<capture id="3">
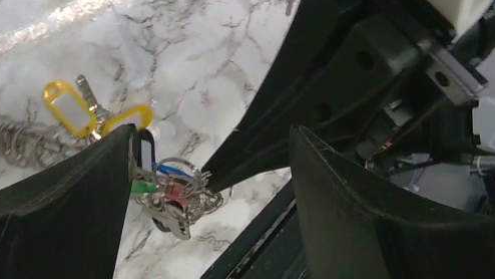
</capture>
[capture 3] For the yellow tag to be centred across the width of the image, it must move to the right.
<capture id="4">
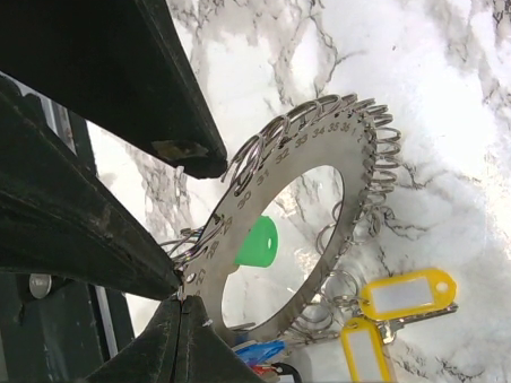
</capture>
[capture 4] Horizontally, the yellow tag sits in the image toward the right.
